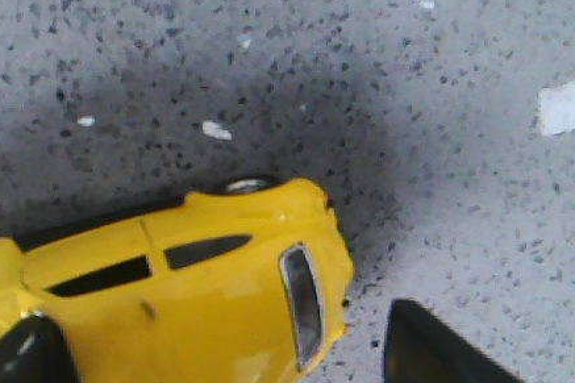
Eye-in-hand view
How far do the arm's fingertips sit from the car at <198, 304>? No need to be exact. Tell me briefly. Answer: Distance is 1 centimeter.
